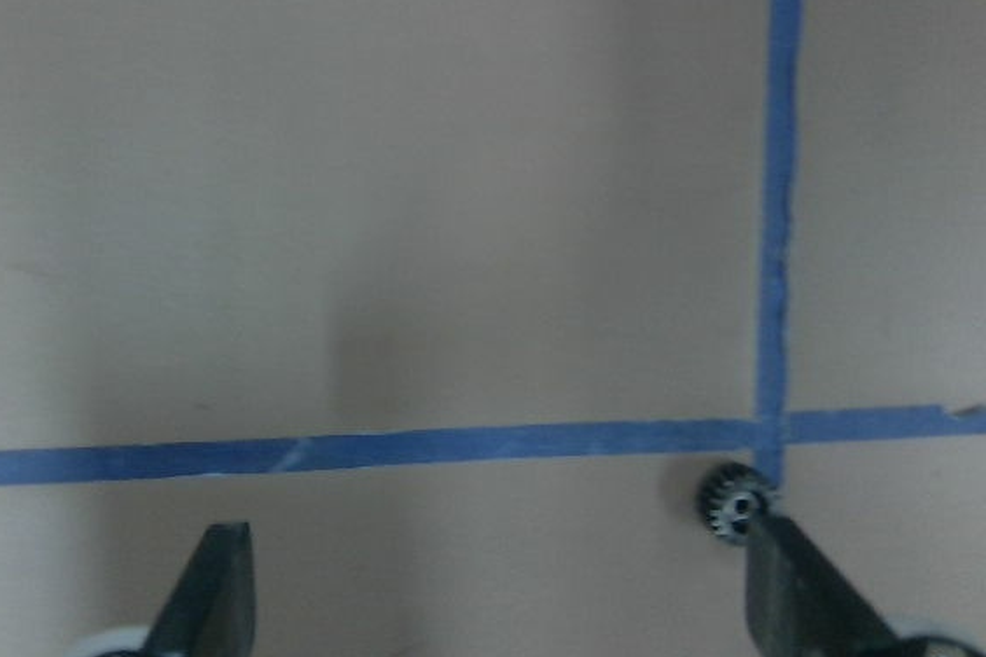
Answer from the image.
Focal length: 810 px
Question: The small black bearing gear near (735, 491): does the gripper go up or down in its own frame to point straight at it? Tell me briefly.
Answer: It's down in the gripper's frame.

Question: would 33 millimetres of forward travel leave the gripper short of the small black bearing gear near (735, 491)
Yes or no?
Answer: Yes.

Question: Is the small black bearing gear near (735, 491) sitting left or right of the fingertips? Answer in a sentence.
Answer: The side of the gripper that the small black bearing gear near (735, 491) is on is the right.

